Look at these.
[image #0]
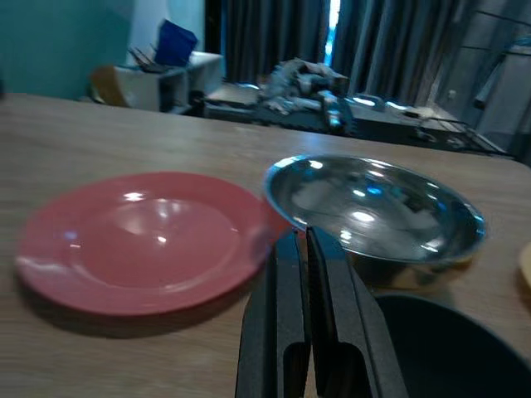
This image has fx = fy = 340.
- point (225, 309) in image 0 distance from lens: 23.7 cm
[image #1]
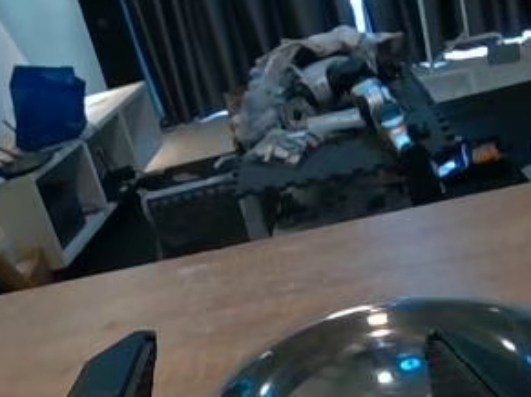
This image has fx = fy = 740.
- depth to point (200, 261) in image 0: 27.1 cm
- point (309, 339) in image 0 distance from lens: 6.6 cm
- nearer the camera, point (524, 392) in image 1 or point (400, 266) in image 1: Point (524, 392) in image 1
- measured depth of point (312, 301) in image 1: 54.9 cm
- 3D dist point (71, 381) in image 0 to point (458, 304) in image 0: 27.1 cm
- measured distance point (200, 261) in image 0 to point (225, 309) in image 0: 5.0 cm
